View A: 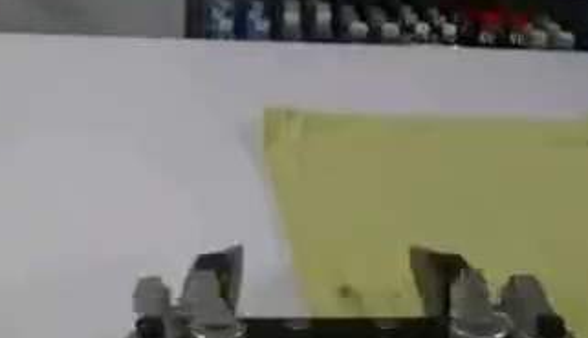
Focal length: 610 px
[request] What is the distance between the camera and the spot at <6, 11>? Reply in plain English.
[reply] The spot at <6, 11> sits 6 feet from the camera.
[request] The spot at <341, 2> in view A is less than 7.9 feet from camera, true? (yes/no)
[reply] yes
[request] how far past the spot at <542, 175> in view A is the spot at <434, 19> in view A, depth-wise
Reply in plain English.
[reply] The range offset of the spot at <434, 19> in view A beyond the spot at <542, 175> in view A is 3 feet.
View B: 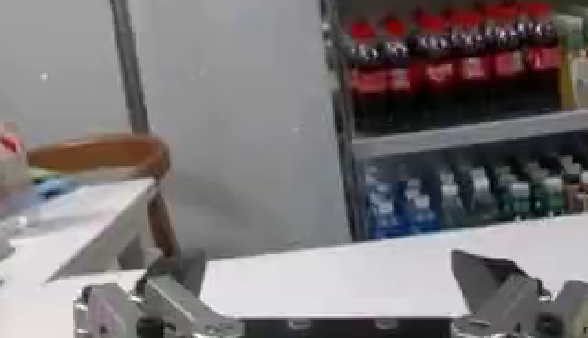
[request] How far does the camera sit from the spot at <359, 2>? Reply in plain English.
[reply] From the viewpoint of this photo, the spot at <359, 2> is 5 feet away.
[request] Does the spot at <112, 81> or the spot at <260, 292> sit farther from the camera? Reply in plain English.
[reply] Of the spot at <112, 81> and the spot at <260, 292>, the one sitting further away is the spot at <112, 81>.
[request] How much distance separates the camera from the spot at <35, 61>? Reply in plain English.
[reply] The spot at <35, 61> sits 6 feet from the camera.
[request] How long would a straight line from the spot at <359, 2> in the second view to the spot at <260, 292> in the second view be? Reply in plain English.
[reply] A straight line from the spot at <359, 2> in the second view to the spot at <260, 292> in the second view would be 4 feet long.
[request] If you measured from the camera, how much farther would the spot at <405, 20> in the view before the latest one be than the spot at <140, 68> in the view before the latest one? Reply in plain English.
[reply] Subtracting the depth of the spot at <140, 68> in the view before the latest one from that of the spot at <405, 20> in the view before the latest one gives 3 feet.
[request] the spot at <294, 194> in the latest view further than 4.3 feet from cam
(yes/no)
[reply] yes
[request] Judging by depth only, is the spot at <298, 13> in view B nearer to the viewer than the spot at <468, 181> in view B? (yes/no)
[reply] no
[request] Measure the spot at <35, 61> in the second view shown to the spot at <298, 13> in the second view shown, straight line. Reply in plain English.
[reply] From the spot at <35, 61> in the second view shown to the spot at <298, 13> in the second view shown it is 3 feet.
